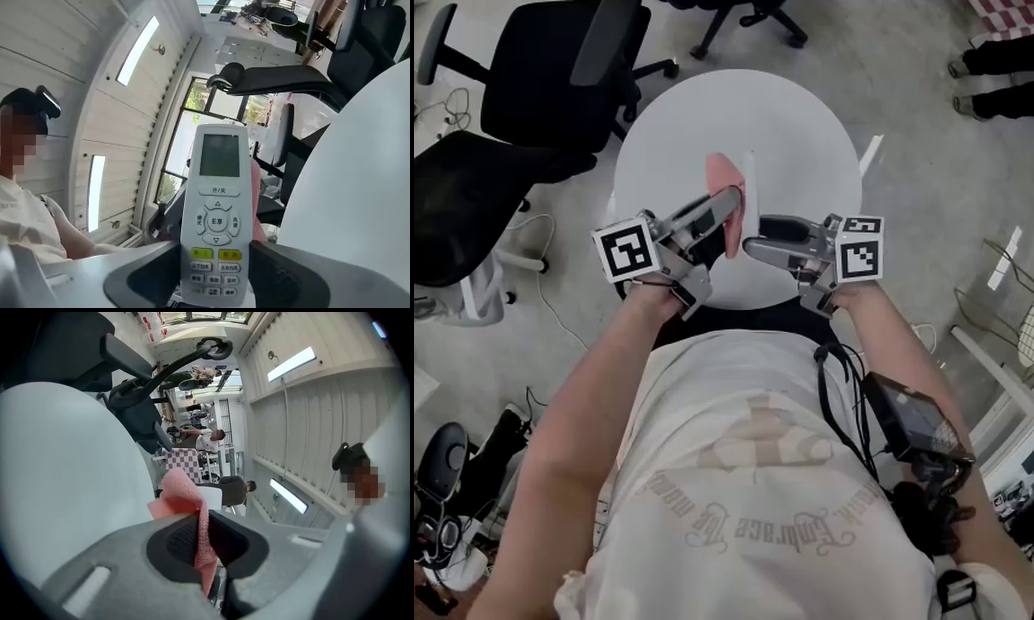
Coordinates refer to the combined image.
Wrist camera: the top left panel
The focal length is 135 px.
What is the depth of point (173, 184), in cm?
349.2
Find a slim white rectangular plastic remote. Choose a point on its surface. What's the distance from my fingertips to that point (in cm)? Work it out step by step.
Where the fingertips would meet: pixel (208, 237), depth ~ 10.7 cm
Slim white rectangular plastic remote: pixel (218, 208), depth ~ 9.4 cm
Ahead = object depth - fingertip depth = 9.4 - 10.7 = -1.3 cm
Right of the fingertips ~ 0.8 cm
Down from the fingertips ~ -2.9 cm
Distance = sqrt(ahead**2 + right**2 + down**2) = sqrt((-1.3)**2 + 0.8**2 + (-2.9)**2) = 3.3 cm
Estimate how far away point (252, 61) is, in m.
2.293
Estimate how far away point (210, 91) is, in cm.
315.9
